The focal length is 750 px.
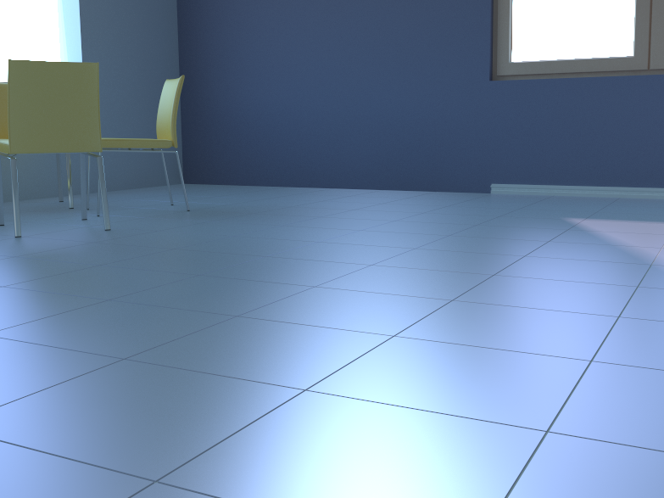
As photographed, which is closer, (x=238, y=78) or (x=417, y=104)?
(x=417, y=104)

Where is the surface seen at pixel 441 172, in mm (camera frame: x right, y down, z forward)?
(723, -504, 4930)

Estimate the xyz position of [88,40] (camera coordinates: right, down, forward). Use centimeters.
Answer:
(-162, -139, 502)

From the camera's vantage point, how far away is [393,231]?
3.09 m

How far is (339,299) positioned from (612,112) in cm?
312

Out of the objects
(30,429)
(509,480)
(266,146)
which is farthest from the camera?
(266,146)

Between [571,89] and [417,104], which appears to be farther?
[417,104]

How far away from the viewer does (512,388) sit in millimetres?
1216

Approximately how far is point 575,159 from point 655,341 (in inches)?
128

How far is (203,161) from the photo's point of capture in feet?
19.2

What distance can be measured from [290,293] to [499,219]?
1759 millimetres

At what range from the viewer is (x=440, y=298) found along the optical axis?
1.86 m

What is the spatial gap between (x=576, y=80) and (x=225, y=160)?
265 cm

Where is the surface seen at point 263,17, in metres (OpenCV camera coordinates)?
(-0.50, -1.68, 5.41)

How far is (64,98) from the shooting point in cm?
307

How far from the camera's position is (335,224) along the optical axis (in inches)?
131

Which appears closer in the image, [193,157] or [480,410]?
[480,410]

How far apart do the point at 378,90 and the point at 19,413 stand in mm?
4202

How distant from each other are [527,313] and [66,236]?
6.71 feet

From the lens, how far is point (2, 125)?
4.29 metres

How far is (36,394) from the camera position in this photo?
1233mm

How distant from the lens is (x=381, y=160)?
5.13 metres

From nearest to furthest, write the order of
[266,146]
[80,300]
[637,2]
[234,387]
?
1. [234,387]
2. [80,300]
3. [637,2]
4. [266,146]
